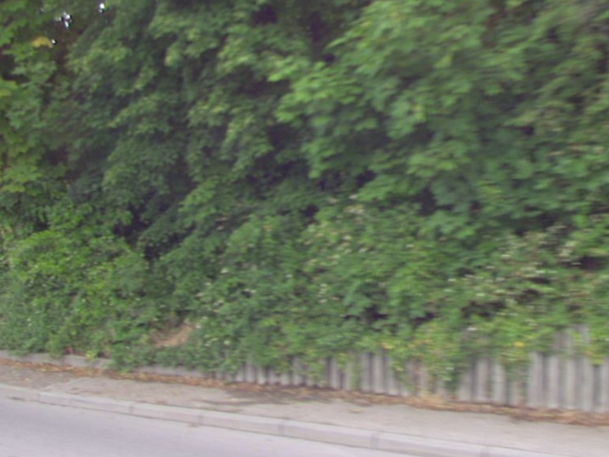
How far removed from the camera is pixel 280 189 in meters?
10.4

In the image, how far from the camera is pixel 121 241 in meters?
12.0

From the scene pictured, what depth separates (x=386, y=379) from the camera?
29.2 ft

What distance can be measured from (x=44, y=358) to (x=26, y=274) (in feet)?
4.11

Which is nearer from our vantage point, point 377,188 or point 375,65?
point 375,65

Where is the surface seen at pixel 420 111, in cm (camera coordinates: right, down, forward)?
(104, -103, 773)

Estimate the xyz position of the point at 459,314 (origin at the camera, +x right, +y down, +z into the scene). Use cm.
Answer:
(153, 83, 843)

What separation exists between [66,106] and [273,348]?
4.47 meters

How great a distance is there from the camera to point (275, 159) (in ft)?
34.0

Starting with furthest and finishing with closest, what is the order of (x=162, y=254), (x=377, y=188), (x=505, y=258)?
1. (x=162, y=254)
2. (x=377, y=188)
3. (x=505, y=258)

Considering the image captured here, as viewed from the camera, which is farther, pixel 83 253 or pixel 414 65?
pixel 83 253

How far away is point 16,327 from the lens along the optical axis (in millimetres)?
12077

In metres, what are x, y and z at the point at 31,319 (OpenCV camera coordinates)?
(-3.91, 1.27, 12.01)

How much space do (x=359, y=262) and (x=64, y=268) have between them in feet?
15.5

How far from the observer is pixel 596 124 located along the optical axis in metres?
8.15

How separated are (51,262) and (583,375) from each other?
748 centimetres

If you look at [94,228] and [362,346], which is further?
[94,228]

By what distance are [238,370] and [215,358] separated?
1.15 feet

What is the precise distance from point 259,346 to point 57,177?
4.41 m

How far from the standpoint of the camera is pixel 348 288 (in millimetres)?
9058

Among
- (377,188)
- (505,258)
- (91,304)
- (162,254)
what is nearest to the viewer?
(505,258)

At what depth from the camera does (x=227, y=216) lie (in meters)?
10.4

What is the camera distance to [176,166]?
1113cm
